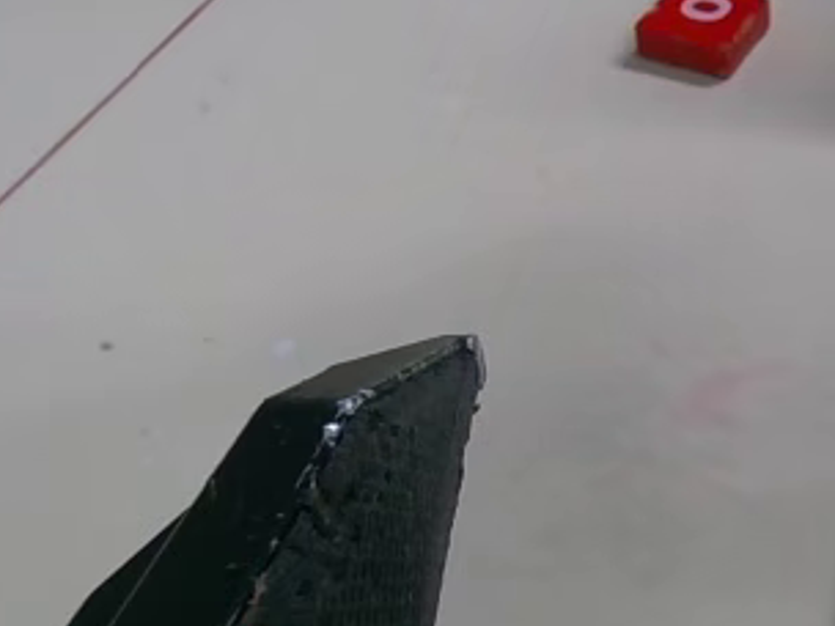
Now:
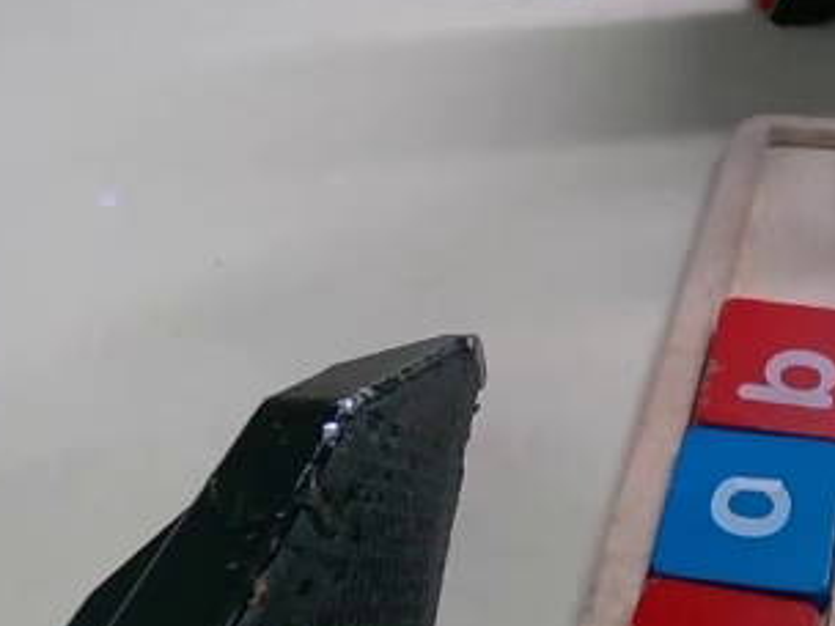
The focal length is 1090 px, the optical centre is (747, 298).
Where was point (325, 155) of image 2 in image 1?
[647, 96]
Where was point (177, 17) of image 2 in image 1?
out of view
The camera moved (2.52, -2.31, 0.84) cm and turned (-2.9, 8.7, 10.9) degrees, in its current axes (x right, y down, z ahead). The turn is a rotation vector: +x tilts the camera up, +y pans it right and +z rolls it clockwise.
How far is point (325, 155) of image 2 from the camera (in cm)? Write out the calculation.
Match in image 1: (647, 96)
Lens distortion: small
Corrected for the turn = (647, 96) rotated by (2.9, -8.7, -10.9) degrees = (432, 72)
Parallax in x = 432 - 325 = 107 px
Pixels from centre = 432 - 747 = -315 px
Depth = (focal length * move right - pixels from centre * move ahead) / parallax = (1090 * 2.52 - (-315) * 0.84) / 107 = (2746.8 - (-264.6)) / 107 = 3011.4 / 107 = 28.1 cm
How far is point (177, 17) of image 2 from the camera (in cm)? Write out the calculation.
Match in image 1: out of view, so can't triangulate
Depth ~ 32.2 cm
